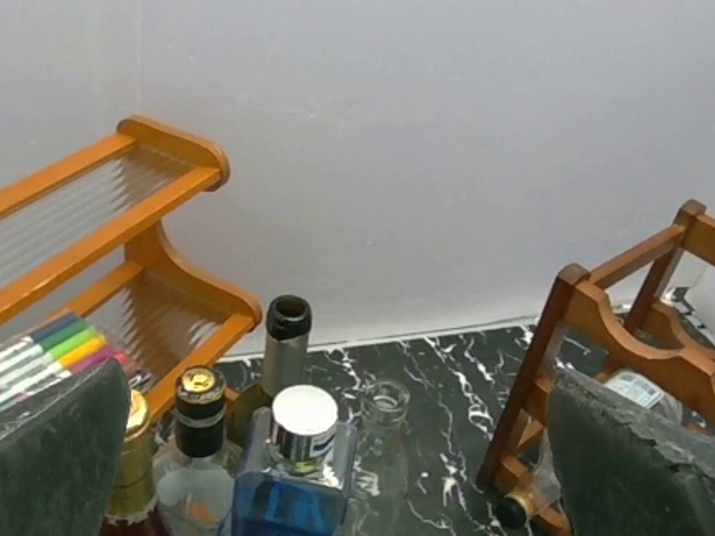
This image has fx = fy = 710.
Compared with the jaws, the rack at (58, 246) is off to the left.
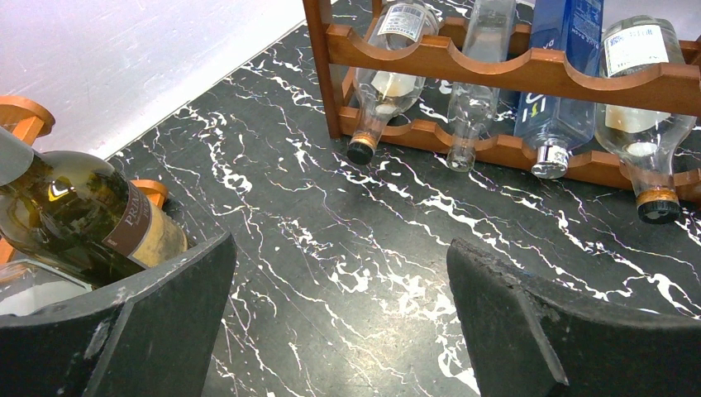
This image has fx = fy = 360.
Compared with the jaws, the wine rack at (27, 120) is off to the left.
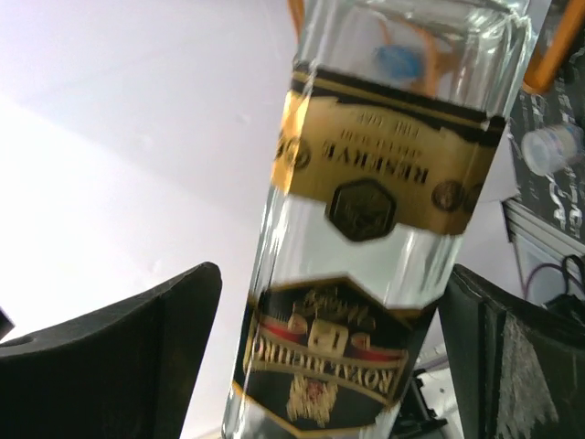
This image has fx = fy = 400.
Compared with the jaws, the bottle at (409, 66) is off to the right.
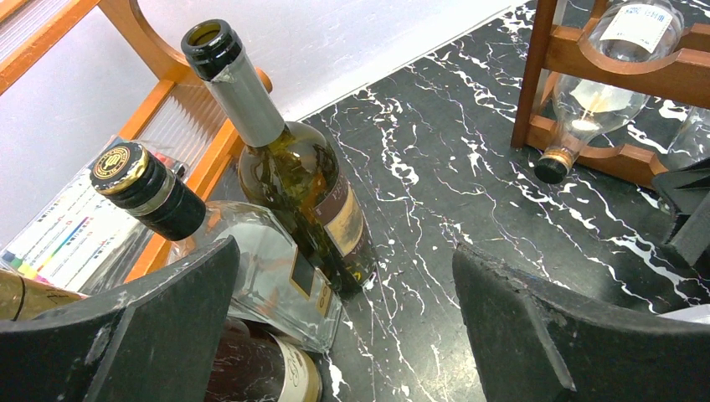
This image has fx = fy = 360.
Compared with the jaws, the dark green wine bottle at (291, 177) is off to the left.
